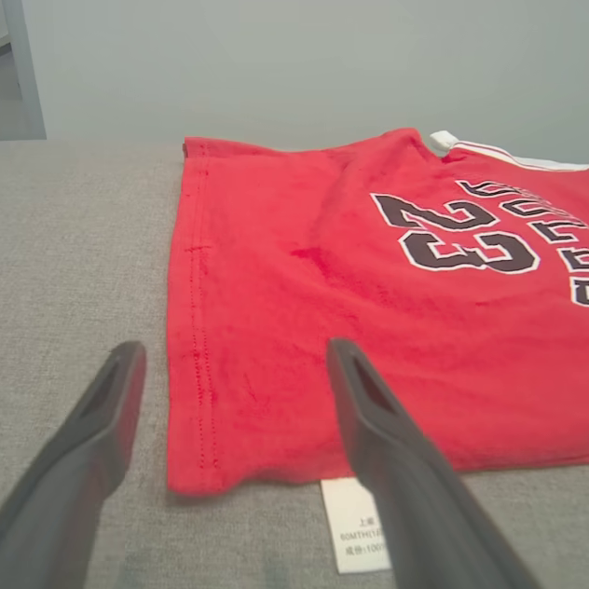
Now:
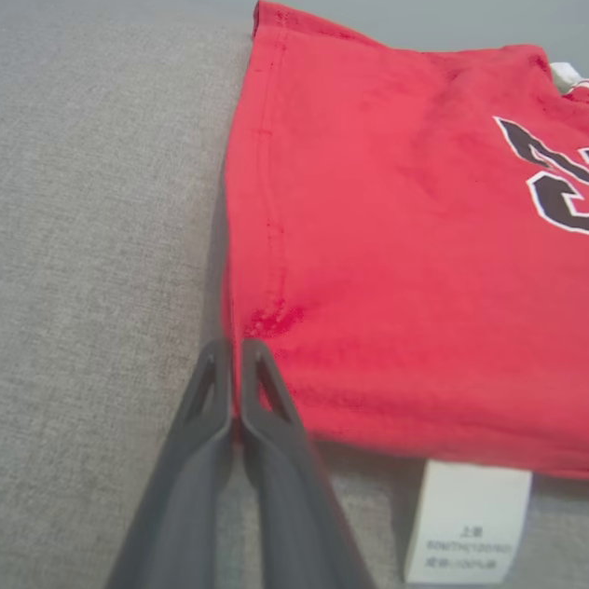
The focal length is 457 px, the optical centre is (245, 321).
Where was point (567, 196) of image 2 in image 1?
[431, 244]
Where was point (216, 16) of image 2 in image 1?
[155, 151]
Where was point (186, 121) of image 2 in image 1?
[138, 248]
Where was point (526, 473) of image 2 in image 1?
hidden
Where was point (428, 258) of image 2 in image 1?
[324, 320]
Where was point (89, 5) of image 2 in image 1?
[53, 162]
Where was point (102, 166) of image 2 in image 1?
[79, 296]
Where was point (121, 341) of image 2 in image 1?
hidden
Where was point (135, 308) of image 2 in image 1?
hidden
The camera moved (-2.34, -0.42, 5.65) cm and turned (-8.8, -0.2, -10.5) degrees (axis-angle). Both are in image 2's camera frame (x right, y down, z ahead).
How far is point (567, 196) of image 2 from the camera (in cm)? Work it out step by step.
Same point in image 1: (431, 244)
Lens distortion: too large to triangulate
Estimated depth ≈ 21.0 cm
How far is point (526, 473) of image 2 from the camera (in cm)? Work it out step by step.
Same point in image 1: hidden, so can't triangulate
Estimated depth ≈ 12.0 cm
